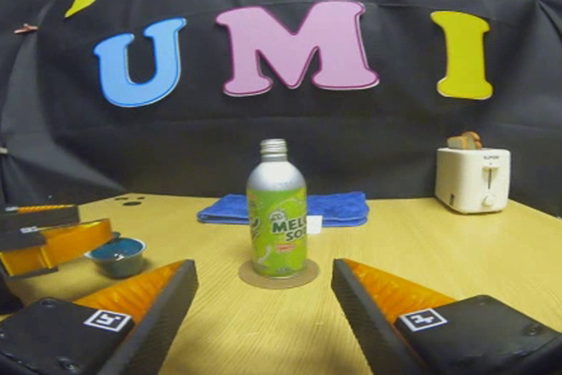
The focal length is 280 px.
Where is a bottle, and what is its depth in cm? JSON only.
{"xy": [276, 181], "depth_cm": 28.5}
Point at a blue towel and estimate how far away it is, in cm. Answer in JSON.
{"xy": [344, 210], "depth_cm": 52.8}
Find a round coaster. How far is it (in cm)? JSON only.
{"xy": [268, 283], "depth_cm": 30.0}
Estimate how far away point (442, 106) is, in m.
0.53
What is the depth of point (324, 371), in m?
0.16
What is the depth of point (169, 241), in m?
0.45
